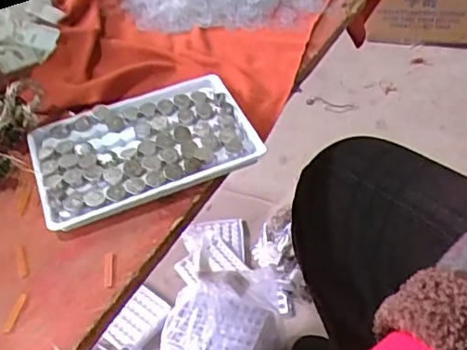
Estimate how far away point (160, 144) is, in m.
0.344
